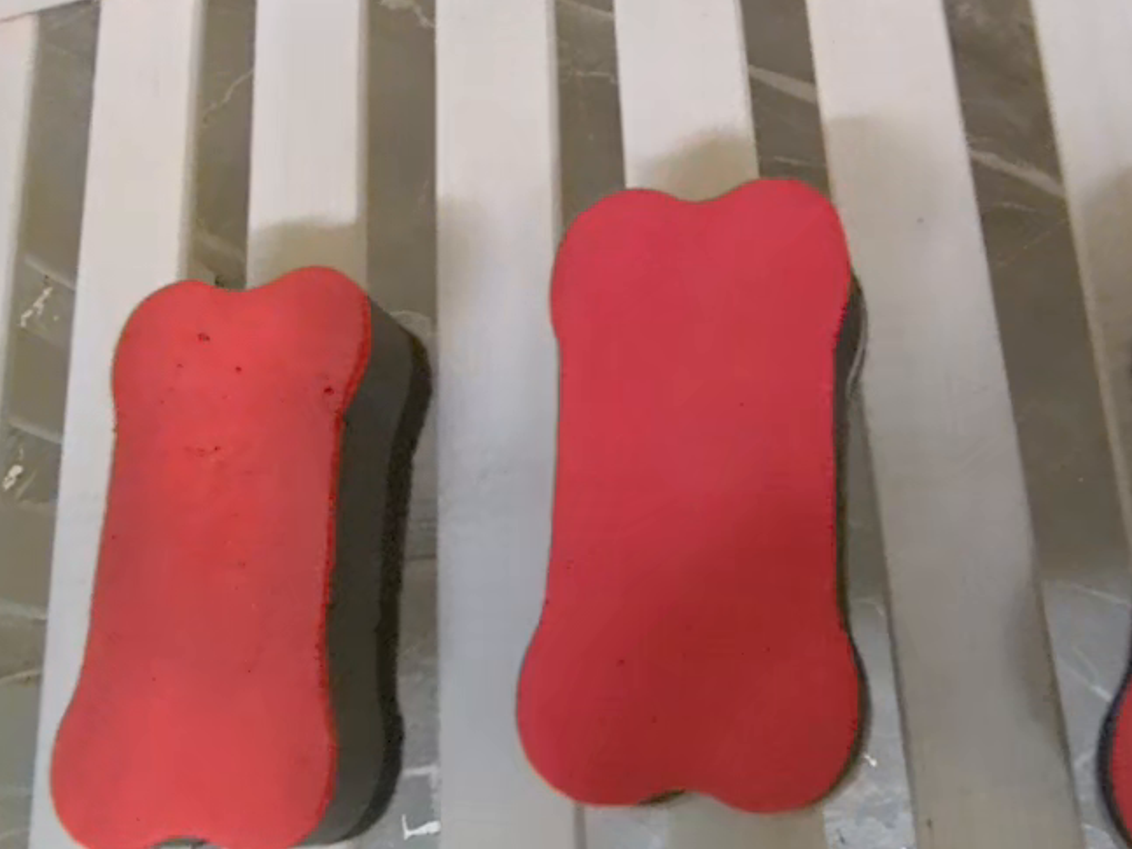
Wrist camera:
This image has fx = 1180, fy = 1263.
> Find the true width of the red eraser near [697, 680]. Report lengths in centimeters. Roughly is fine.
3 centimeters
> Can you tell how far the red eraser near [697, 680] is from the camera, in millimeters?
132 millimeters
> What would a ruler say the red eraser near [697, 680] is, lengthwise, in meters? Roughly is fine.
0.07 meters
